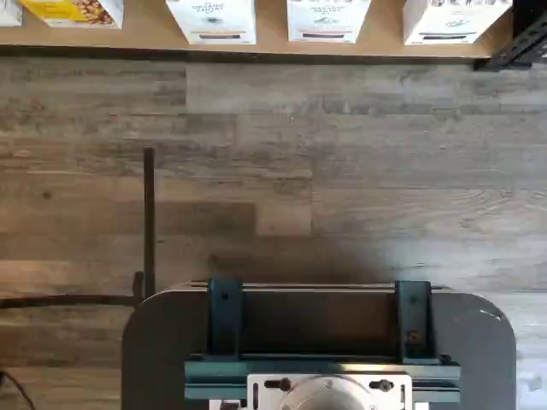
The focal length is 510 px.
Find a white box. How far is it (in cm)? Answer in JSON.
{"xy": [432, 21], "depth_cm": 79.9}
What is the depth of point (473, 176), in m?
0.987
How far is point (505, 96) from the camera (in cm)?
98.8
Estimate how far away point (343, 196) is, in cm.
98.9
